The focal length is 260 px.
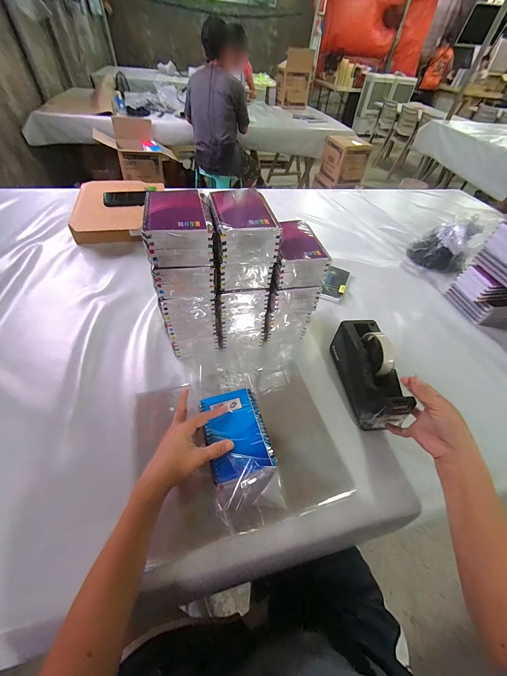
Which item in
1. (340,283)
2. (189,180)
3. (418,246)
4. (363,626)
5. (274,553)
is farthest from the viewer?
(189,180)

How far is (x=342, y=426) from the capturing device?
0.47 meters

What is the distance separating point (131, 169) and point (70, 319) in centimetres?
158.5

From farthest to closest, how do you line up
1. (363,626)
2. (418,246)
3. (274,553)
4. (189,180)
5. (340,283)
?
(189,180), (418,246), (340,283), (363,626), (274,553)

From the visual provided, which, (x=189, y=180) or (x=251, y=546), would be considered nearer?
(x=251, y=546)

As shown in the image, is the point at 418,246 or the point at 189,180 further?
the point at 189,180

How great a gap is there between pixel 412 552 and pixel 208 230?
137.5 cm

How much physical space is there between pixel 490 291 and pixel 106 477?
907 millimetres

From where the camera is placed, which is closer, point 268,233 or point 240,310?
point 268,233

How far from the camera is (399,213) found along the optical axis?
121.8 cm

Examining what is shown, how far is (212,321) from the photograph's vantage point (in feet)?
1.61

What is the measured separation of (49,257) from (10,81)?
1.83 meters

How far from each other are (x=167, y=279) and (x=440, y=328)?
2.194ft

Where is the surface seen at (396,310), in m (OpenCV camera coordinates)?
(0.392, -0.076, 0.702)

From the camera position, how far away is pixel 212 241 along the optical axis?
368 millimetres

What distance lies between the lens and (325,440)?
457 mm

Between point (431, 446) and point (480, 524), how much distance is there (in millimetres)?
90

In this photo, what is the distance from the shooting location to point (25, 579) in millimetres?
318

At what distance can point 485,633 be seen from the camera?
25.7cm

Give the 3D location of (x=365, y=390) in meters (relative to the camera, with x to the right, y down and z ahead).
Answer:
(0.205, 0.097, 0.466)

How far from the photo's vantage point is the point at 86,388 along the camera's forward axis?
48.0 cm

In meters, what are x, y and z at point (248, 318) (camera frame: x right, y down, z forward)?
(-0.011, -0.039, 0.503)

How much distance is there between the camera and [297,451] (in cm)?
44.6
